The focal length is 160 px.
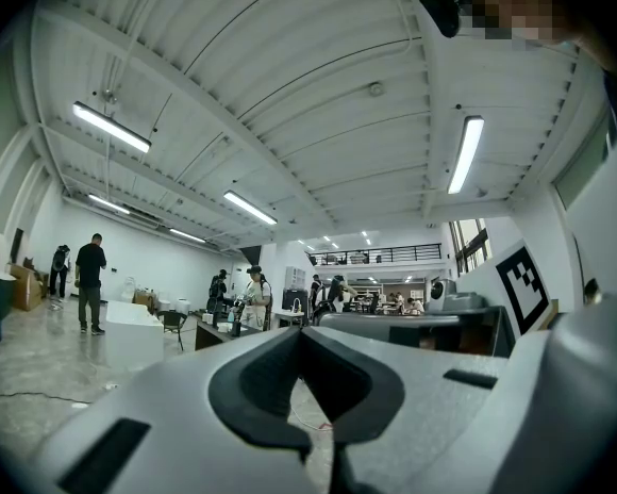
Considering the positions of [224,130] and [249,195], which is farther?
[249,195]

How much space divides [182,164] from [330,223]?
292.6 cm

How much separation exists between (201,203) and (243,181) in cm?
114.0

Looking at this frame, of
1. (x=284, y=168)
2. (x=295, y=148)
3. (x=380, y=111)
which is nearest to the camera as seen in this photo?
(x=380, y=111)

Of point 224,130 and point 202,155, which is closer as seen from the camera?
point 224,130

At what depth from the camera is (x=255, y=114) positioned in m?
1.33

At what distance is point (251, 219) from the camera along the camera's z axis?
380.8 centimetres

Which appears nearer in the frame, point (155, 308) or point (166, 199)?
point (166, 199)

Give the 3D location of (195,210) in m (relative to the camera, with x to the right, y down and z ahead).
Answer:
(-2.756, -0.911, 3.341)

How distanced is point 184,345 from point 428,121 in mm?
4797

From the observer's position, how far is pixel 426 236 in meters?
4.86

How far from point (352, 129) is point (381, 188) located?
1218mm

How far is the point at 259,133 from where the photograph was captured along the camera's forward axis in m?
1.57

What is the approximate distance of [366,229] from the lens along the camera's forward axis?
3421 millimetres

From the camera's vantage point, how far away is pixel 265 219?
302.2 cm

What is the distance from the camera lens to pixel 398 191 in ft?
7.93

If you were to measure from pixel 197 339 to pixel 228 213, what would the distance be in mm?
2649

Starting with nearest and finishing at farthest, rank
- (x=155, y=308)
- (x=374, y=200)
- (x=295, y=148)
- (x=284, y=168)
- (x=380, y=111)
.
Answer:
(x=380, y=111), (x=295, y=148), (x=284, y=168), (x=374, y=200), (x=155, y=308)

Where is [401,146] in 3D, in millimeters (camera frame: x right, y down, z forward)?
(1118, -1195, 1588)

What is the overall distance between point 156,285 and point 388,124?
6.36m

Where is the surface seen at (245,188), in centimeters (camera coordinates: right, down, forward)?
(-111.0, -103.2, 261.3)

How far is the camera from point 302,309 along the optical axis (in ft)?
12.21

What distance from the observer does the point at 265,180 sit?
7.844 feet
